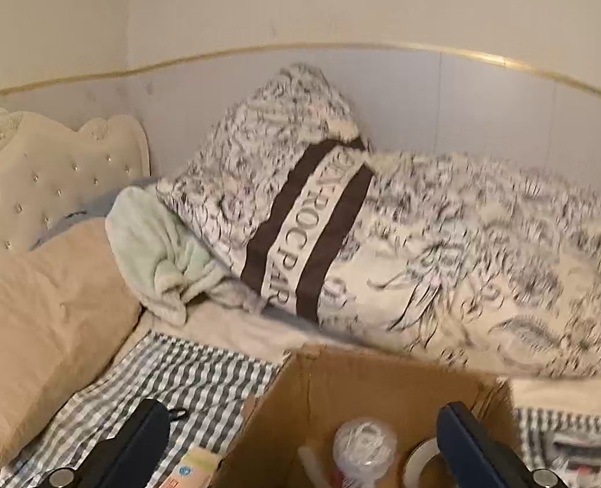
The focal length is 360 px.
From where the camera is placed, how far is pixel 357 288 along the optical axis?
1.654 ft

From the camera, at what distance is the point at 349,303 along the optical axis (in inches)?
19.88

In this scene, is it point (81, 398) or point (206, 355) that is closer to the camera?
point (81, 398)

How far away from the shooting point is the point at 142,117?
4.998 feet

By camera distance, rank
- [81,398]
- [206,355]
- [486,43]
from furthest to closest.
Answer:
[486,43]
[206,355]
[81,398]

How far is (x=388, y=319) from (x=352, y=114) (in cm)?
58.7

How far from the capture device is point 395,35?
1038 millimetres

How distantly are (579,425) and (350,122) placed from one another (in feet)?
2.566

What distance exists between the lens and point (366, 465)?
286 millimetres

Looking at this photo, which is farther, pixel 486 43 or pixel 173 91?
pixel 173 91

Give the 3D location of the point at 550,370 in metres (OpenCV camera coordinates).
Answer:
(0.402, 0.183, 0.445)

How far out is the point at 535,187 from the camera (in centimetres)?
65.6

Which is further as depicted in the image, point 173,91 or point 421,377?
point 173,91

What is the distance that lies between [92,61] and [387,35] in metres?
1.202

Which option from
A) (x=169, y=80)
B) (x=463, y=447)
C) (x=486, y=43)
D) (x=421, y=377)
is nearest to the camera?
(x=463, y=447)

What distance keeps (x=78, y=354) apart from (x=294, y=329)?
37.0 cm

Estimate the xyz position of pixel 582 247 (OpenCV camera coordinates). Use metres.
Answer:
(0.608, -0.024, 0.603)

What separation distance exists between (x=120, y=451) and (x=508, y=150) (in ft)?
4.145

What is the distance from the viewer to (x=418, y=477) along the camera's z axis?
12.58 inches

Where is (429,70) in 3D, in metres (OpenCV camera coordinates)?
(0.417, -0.591, 1.043)

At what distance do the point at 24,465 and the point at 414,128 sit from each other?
130.2cm

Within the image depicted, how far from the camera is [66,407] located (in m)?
0.387

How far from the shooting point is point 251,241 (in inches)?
21.81
